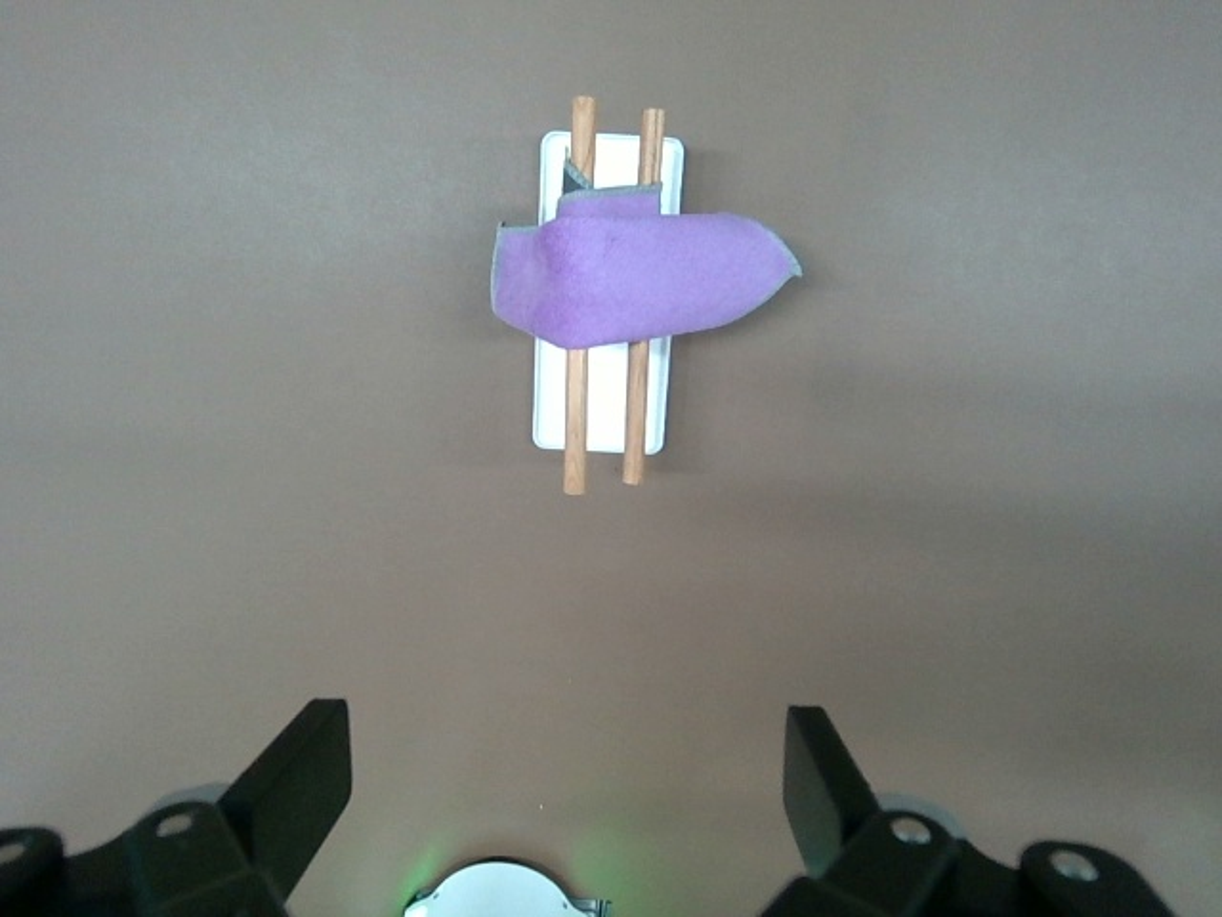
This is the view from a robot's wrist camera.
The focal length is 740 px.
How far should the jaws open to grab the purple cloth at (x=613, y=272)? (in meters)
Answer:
Close to 0.091 m.
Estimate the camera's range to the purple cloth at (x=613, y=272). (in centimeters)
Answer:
44.2 cm from the camera.
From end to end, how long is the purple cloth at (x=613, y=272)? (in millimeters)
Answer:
I'd say 212 mm.
